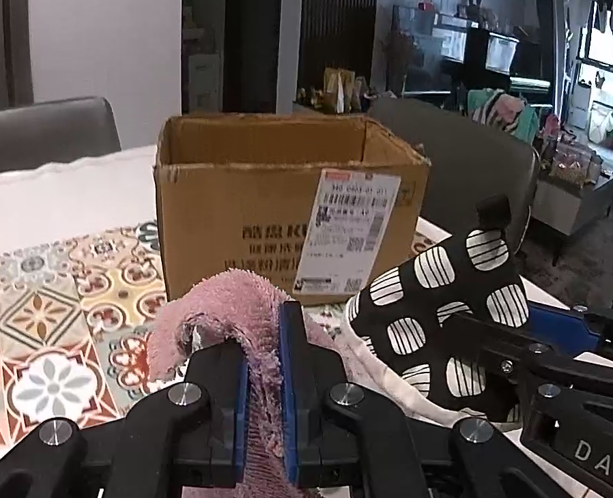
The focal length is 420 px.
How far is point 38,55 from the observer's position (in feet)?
3.695

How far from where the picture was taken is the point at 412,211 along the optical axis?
14.72 inches

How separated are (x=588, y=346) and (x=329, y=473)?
125 mm

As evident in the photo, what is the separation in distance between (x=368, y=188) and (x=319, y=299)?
0.121 m

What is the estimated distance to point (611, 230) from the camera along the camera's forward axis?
2312 mm

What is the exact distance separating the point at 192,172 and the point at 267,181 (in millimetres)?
58

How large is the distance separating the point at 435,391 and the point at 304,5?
2.779 metres

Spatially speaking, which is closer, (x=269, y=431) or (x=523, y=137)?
(x=269, y=431)

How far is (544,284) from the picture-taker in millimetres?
1753

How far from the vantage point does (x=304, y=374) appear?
0.295ft

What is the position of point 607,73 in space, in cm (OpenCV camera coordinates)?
(400.7, -211.8, 408.1)

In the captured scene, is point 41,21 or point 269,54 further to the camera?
point 269,54

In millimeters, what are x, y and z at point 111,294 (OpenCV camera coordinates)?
(-194, 49, 389)

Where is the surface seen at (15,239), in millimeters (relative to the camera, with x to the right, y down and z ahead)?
(-370, -4, 444)

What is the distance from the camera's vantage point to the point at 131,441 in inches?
2.61

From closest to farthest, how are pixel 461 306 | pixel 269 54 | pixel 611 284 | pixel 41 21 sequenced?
pixel 461 306 → pixel 41 21 → pixel 611 284 → pixel 269 54

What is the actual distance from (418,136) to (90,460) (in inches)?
27.62

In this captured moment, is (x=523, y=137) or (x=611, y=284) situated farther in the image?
(x=611, y=284)

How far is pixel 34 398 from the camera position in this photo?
266 millimetres

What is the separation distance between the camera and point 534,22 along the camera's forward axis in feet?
12.507

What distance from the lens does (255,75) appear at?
10.436 feet

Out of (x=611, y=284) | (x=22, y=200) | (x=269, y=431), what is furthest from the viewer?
(x=611, y=284)

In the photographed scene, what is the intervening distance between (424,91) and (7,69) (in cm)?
308.0
